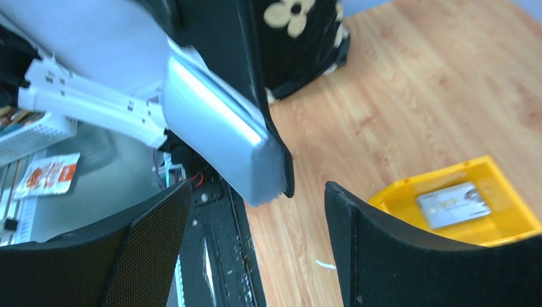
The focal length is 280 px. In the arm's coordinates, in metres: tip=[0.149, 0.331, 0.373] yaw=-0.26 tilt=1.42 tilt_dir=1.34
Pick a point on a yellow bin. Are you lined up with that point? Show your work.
Yellow bin: pixel (511, 224)
Spot straight below the gripper: (257, 187)
Gap right in the image ≈ 0.292 m
Gap up in the image ≈ 0.053 m, after correcting for the viewing angle (in raw pixels, the point is below the landing spot)
Image right, in the arm's axes = (cos(yaw), sin(yaw)) = (cos(-0.26), sin(-0.26)) = (0.966, -0.257)
Image up, in the arm's axes = (-sin(yaw), cos(yaw)) = (0.257, 0.966)
Move = gap right * image right + gap up * image up = 0.292 * (0.966, -0.257) + 0.053 * (0.257, 0.966) = (0.296, -0.024) m
New position = tip + move = (0.149, 0.331) + (0.296, -0.024) = (0.445, 0.307) m
Length of the move = sqrt(0.296^2 + (-0.024)^2) = 0.297 m
Lined up (within 0.02 m)? 0.297 >= 0.02, so no
